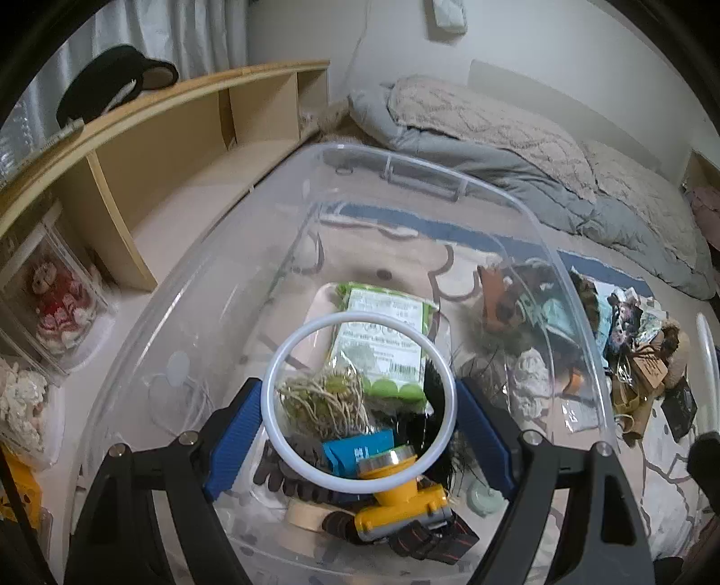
[request] which is deeper point (583, 248) or point (326, 433)
Reply in plain English.
[reply] Comparing point (583, 248) with point (326, 433), the object at greater depth is point (583, 248).
[request] Using depth, how far is point (326, 433) from point (246, 533)? Reply in plain English.
[reply] A string stretched from point (326, 433) to point (246, 533) would measure 0.139 metres.
[request] Let me know the depth of point (327, 159). Reply in plain English.
[reply] The distance from the camera to point (327, 159) is 0.274 metres.
[request] Give the 3D distance separating point (172, 273) and point (583, 248). Reply in plain English.
[reply] A straight line from point (172, 273) to point (583, 248) would be 0.977 metres long.
[request] how far is it point (327, 159) to point (330, 268)
Reply in plain English.
[reply] The distance of point (327, 159) from point (330, 268) is about 0.185 metres.
[request] How far away does point (246, 533) sit from the point where this was shot? Reply in plain English.
[reply] The camera sees point (246, 533) at a depth of 0.187 metres.
[request] At what distance from the camera does point (330, 268) appear? Reply in plain English.
[reply] The distance from the camera to point (330, 268) is 0.428 metres.
